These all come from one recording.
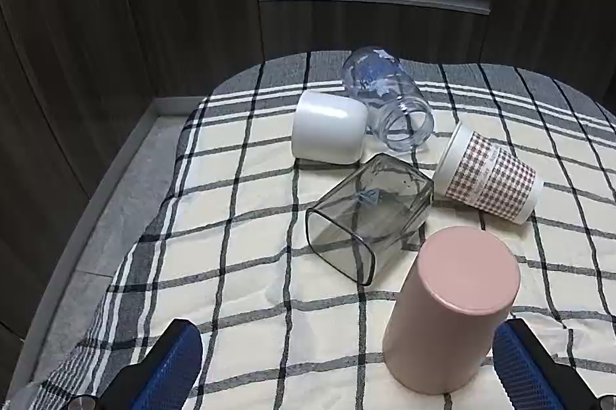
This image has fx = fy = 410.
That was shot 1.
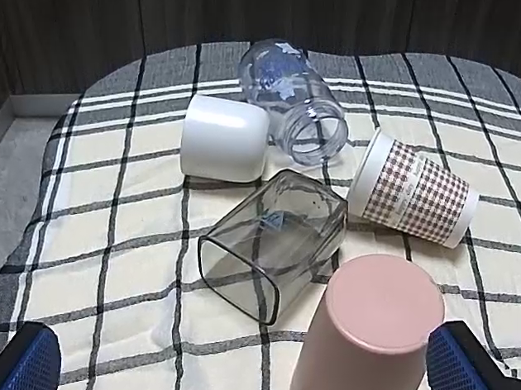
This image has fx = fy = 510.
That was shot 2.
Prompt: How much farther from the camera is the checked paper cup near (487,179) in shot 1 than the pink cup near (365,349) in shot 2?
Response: 12.5 centimetres

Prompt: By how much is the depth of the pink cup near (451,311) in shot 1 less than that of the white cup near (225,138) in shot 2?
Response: 20.5 centimetres

